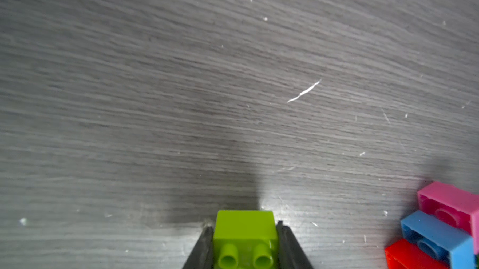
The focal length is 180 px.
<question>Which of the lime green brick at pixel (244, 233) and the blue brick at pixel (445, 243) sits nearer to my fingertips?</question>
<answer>lime green brick</answer>
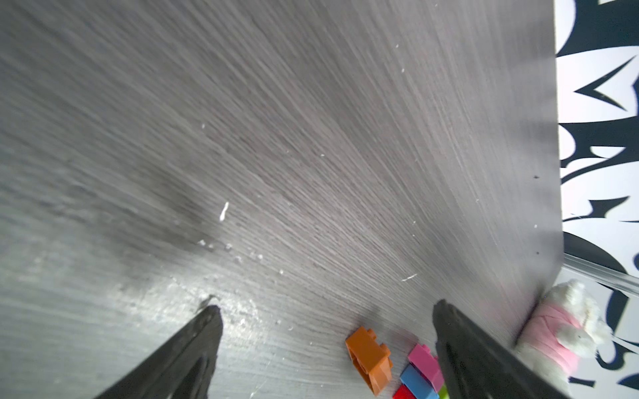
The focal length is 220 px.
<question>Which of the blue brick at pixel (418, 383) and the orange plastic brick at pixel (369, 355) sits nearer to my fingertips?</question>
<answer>orange plastic brick</answer>
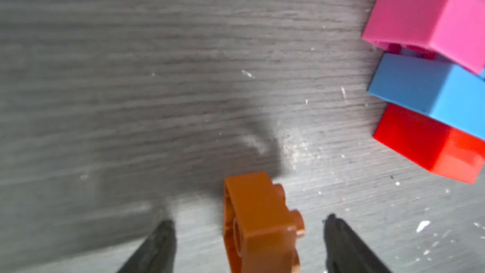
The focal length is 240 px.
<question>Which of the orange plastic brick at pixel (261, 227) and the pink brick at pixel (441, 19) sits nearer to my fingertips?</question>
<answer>orange plastic brick</answer>
